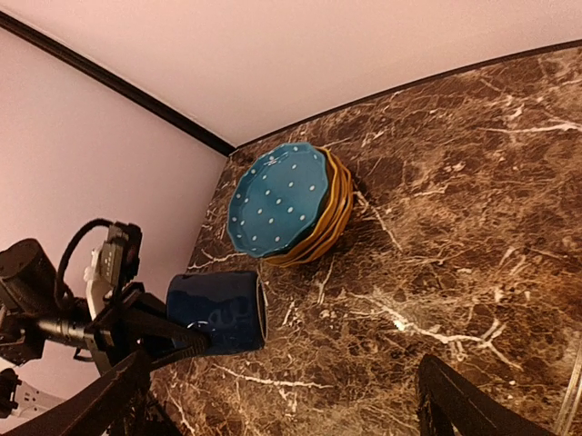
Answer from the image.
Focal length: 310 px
The left-right offset of the yellow plate at (322,226) with respect to the end effector is 5.1 cm right.
The arm's lateral step to align the jaws with the dark blue cup at (223,304) is 5.4 cm left.
The forward offset of the blue white-dotted plate at (279,195) from the gripper's fingertips along the approach axis is 39.2 cm.
Seen from the wrist camera, the blue white-dotted plate at (279,195) is offset from the fingertips by 0.6 cm left.
Measured along the approach axis, the fingertips are short of the dark blue cup at (223,304) by 14.6 cm.
The picture puts the yellow plate at (322,226) at a depth of 41.2 cm.
